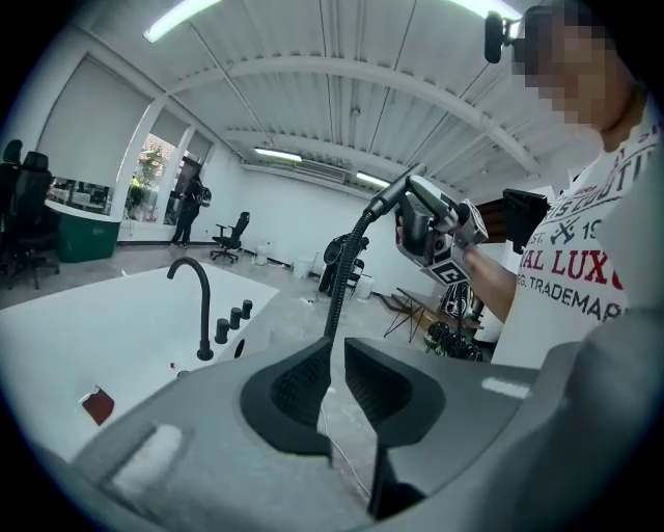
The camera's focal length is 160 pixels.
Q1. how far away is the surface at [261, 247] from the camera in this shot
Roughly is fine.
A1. 12 feet

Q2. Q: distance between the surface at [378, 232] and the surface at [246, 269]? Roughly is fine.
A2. 11 feet

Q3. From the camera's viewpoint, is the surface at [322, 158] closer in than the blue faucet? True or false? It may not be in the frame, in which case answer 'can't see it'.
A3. can't see it

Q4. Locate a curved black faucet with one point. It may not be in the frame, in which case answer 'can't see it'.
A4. [204, 313]

